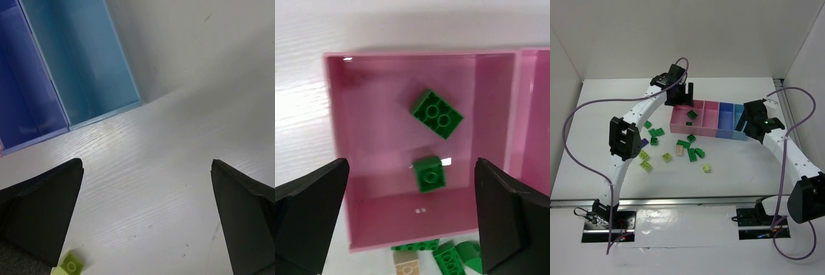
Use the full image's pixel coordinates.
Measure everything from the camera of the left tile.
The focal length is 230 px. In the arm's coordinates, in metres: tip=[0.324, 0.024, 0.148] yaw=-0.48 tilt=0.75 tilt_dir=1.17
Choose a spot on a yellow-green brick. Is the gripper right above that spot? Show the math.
Yellow-green brick: pixel (71, 265)
Where the gripper would land: (159, 137)
Offset right in the picture ≈ -0.118 m
Offset up in the picture ≈ -0.174 m
Picture right, in the arm's axes = (cos(yaw), sin(yaw)) = (cos(-0.48), sin(-0.48)) = (0.887, -0.462)
Picture up, in the arm's axes = (-sin(yaw), cos(yaw)) = (0.462, 0.887)
Move = offset right * picture right + offset up * picture up = -0.118 * (0.887, -0.462) + (-0.174) * (0.462, 0.887) = (-0.185, -0.100) m
Goal = tip + move = (0.324, 0.024) + (-0.185, -0.100) = (0.139, -0.076) m
Distance to move = sqrt((-0.185)^2 + (-0.100)^2) = 0.210 m
Lined up (within 0.02 m)? 0.210 >= 0.02, so no
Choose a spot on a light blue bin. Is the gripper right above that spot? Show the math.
Light blue bin: pixel (80, 63)
Where the gripper would land: (159, 137)
Offset right in the picture ≈ -0.096 m
Offset up in the picture ≈ 0.091 m
Picture right, in the arm's axes = (cos(yaw), sin(yaw)) = (cos(-0.48), sin(-0.48)) = (0.887, -0.462)
Picture up, in the arm's axes = (-sin(yaw), cos(yaw)) = (0.462, 0.887)
Move = offset right * picture right + offset up * picture up = -0.096 * (0.887, -0.462) + 0.091 * (0.462, 0.887) = (-0.043, 0.125) m
Goal = tip + move = (0.324, 0.024) + (-0.043, 0.125) = (0.281, 0.149) m
Distance to move = sqrt((-0.043)^2 + 0.125^2) = 0.132 m
Lined up (within 0.02 m)? 0.132 >= 0.02, so no
